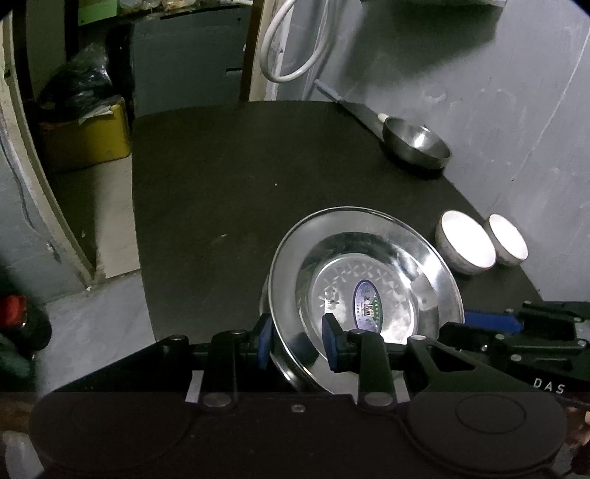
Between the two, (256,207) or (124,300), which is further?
(124,300)

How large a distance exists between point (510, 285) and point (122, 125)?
170.7 cm

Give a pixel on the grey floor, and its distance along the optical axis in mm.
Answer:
(99, 332), 804 mm

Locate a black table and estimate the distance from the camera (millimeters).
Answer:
[229,192], 297 millimeters

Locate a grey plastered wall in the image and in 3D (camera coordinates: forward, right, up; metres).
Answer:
(497,73), at (0.274, 0.310, 0.278)

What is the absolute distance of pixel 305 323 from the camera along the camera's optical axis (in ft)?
0.544

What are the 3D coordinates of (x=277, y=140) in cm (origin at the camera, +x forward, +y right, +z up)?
(38.5, -3.0, 16.6)

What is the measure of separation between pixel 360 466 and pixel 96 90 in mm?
1658

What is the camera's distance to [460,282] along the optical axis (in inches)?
11.35

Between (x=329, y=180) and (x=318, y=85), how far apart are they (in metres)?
0.362

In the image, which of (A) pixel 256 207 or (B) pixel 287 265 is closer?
(B) pixel 287 265

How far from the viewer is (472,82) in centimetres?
32.1

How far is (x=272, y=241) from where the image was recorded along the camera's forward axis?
268 mm

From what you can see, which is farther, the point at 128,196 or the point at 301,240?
the point at 128,196

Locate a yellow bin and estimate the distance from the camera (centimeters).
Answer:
(89, 136), 110.1 centimeters

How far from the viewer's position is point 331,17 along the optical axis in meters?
0.511

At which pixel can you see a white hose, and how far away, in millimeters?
[285, 79], 592 millimeters

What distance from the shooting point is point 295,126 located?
0.422 metres

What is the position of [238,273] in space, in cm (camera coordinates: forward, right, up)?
(23.8, -5.2, -1.8)

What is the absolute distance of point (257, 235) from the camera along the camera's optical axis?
0.267 m

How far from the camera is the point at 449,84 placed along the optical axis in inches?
14.22

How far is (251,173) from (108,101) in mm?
1369
